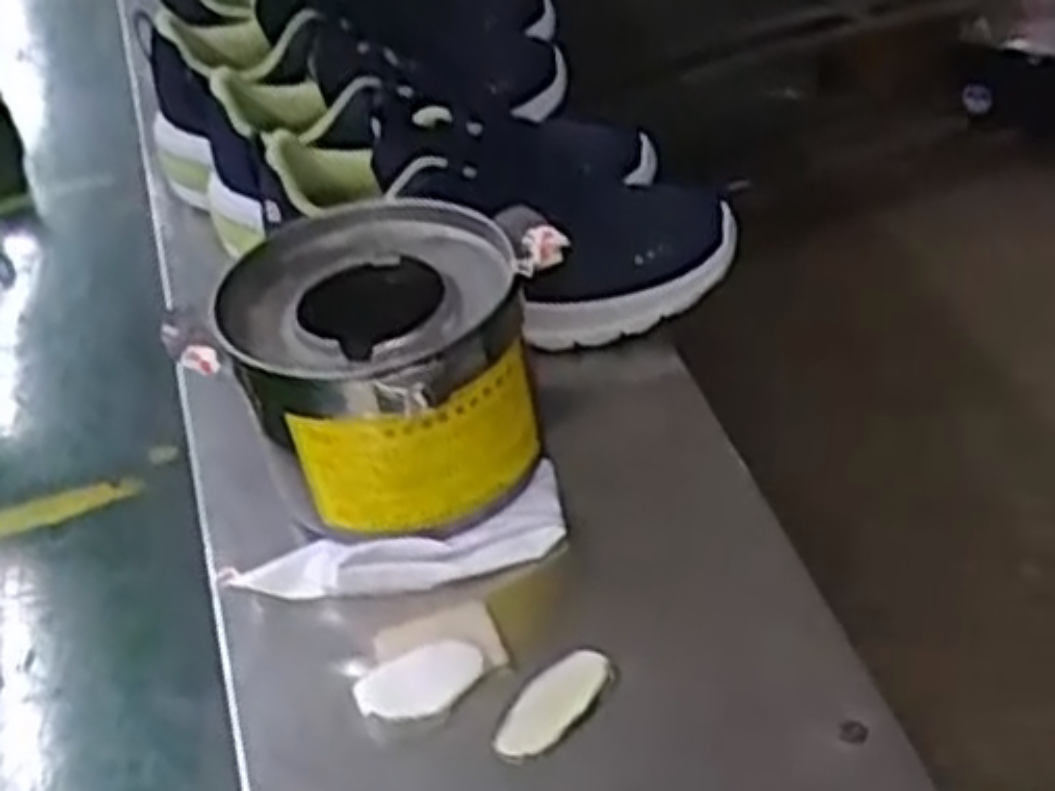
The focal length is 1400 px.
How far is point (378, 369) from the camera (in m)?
0.630
